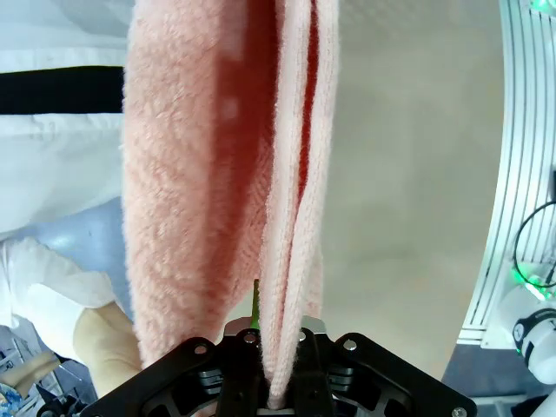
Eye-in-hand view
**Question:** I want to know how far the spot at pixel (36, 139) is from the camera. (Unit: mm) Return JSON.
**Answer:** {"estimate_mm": 323}

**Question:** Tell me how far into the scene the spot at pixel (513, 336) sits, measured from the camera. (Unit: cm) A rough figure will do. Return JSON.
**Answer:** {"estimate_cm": 52}

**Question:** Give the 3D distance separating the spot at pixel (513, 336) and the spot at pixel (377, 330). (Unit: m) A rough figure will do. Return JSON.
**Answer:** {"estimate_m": 0.33}

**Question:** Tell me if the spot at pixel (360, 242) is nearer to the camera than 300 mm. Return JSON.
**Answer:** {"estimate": false}

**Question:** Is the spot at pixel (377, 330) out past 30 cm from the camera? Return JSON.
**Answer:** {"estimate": true}

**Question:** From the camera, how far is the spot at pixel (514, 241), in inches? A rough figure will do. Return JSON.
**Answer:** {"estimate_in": 23}

